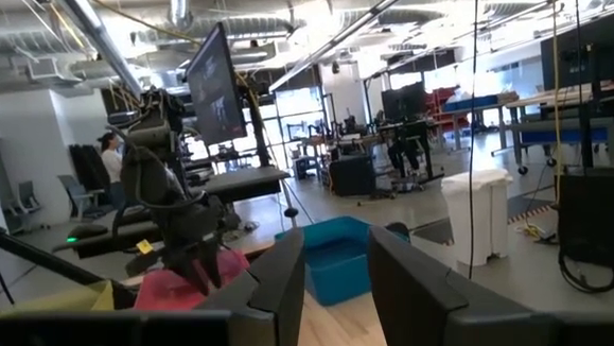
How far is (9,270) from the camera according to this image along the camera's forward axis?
12.492 feet

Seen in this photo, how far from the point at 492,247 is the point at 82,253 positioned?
2359mm

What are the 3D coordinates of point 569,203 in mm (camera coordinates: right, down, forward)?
(1549, 179, 2000)

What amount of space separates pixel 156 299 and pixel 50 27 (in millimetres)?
4077

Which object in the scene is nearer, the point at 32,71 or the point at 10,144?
the point at 32,71

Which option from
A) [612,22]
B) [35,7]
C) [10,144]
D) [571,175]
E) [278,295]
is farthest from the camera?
[10,144]

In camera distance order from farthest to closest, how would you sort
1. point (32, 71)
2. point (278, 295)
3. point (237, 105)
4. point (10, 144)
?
point (10, 144) > point (32, 71) > point (237, 105) > point (278, 295)

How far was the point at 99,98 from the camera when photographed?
528.9cm

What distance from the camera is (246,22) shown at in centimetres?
428.0

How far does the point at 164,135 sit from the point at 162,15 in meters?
4.07

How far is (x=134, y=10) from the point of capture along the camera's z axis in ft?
12.65

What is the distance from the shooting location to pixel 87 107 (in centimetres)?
525.7

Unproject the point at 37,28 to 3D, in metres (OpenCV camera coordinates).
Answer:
(-2.793, -1.500, 3.561)

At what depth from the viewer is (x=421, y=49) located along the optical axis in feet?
18.36

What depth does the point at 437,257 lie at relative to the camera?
245.6 centimetres

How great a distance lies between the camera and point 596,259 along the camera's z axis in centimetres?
193.2

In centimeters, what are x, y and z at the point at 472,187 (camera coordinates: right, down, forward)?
(102.8, 9.0, 212.6)

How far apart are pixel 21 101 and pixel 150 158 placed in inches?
239.09

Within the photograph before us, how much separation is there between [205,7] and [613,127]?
175.09 inches

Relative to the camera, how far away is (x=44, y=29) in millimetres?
3603

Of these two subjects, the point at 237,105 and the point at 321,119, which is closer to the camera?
the point at 237,105

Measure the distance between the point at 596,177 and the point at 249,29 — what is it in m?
3.83
